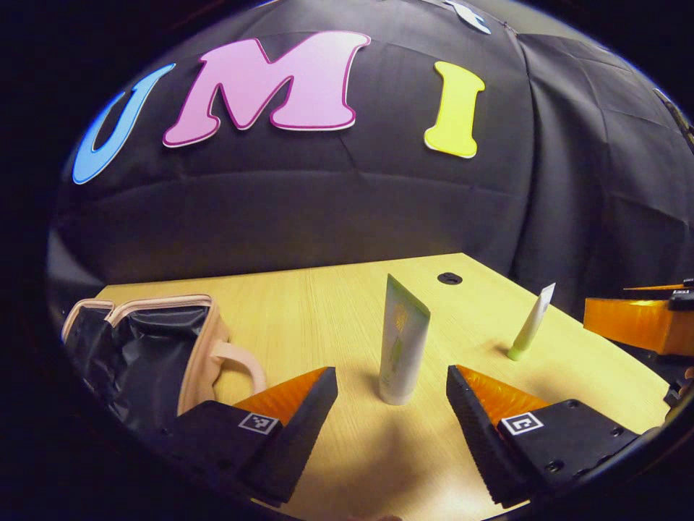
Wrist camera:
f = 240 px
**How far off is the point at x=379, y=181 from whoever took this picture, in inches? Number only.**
17.1

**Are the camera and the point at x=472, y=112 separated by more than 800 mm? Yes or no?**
No

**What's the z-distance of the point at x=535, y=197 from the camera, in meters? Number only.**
0.510

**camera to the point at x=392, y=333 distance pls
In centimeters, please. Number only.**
15.9

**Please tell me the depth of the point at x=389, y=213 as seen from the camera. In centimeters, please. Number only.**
47.9

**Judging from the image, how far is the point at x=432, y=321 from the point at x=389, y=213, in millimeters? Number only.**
272

